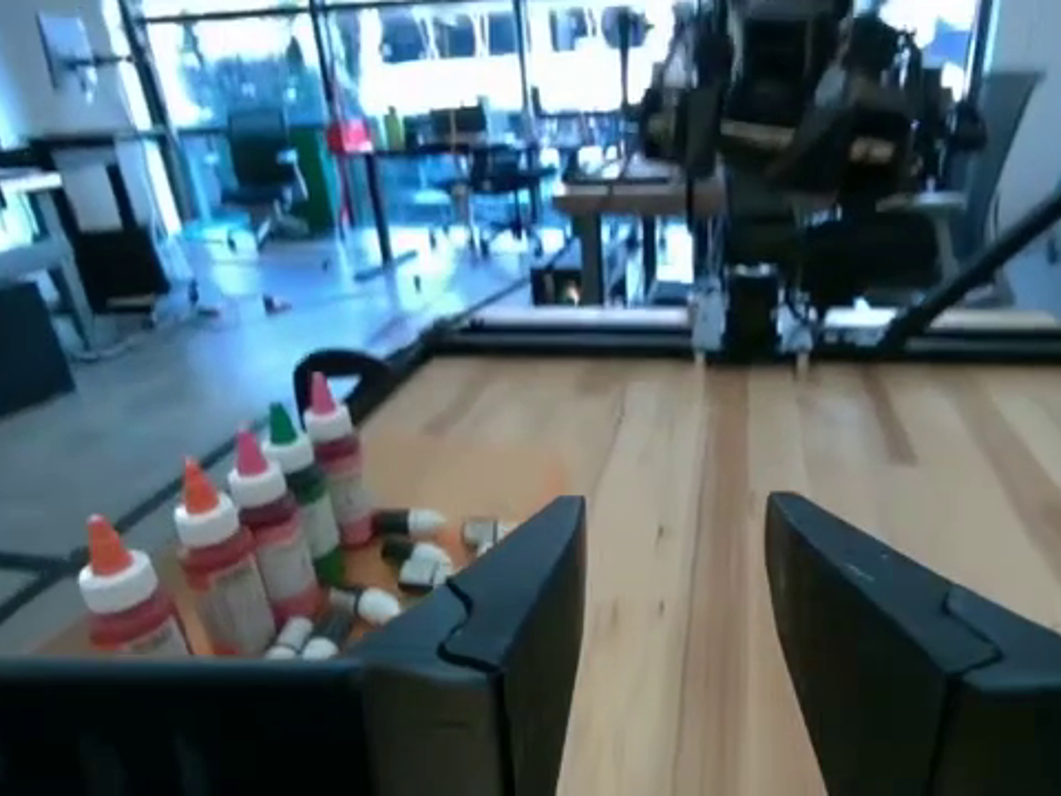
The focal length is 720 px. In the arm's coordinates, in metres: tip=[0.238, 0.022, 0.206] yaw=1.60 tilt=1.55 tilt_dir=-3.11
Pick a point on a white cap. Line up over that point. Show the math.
White cap: pixel (111, 593)
Spot straight below the gripper: below the picture
Error right in the picture ≈ -0.230 m
Error up in the picture ≈ 0.158 m
Picture right, in the arm's axes = (cos(yaw), sin(yaw)) = (cos(1.60), sin(1.60)) = (-0.029, 1.000)
Picture up, in the arm's axes = (-sin(yaw), cos(yaw)) = (-1.000, -0.029)
Move = error right × picture right + error up × picture up = -0.230 × (-0.029, 1.000) + 0.158 × (-1.000, -0.029) = (-0.151, -0.235) m
New position = tip + move = (0.238, 0.022) + (-0.151, -0.235) = (0.087, -0.213) m
Length of the move = √((-0.151)² + (-0.235)²) = 0.279 m
Lined up to begin with (within 0.02 m)? 0.279 ≥ 0.02, so no
